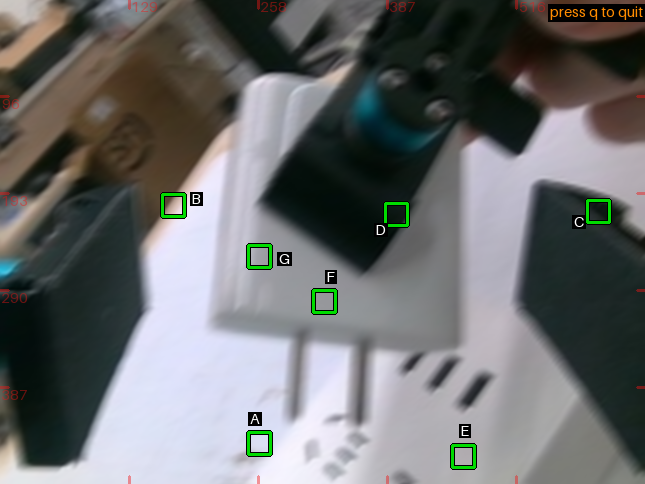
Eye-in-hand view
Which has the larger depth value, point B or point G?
Point B
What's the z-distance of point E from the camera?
170 millimeters
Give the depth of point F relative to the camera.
106 millimeters
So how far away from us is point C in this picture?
94 millimeters
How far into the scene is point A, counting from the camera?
272 millimeters
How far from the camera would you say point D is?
101 millimeters
